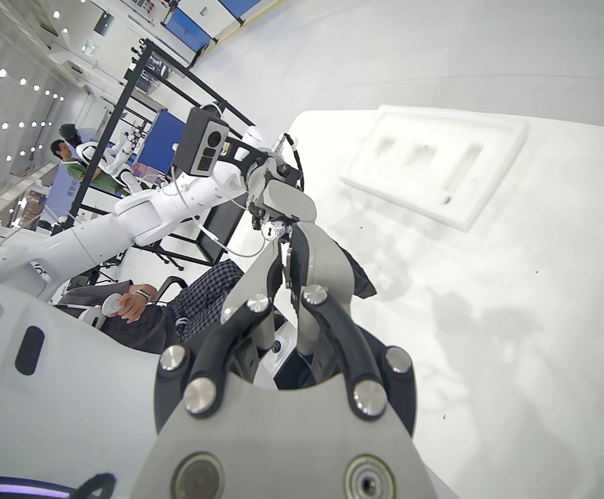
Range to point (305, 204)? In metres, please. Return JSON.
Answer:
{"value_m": 0.231}
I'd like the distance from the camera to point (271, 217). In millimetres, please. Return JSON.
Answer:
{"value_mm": 252}
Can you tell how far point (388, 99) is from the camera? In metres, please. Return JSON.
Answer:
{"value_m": 1.302}
